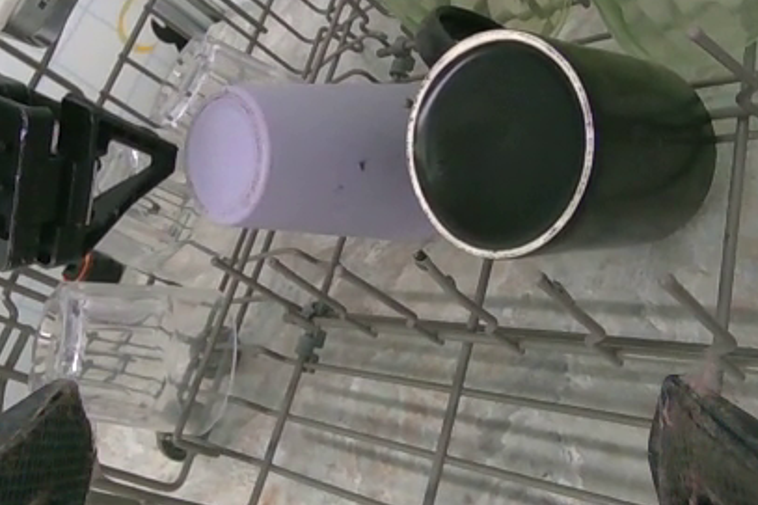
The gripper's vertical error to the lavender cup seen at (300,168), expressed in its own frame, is 67mm down.
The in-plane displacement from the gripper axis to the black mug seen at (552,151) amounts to 61mm right and 31mm down.
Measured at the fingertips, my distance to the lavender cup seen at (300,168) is 214mm.
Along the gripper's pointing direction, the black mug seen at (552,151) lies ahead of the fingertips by 144mm.
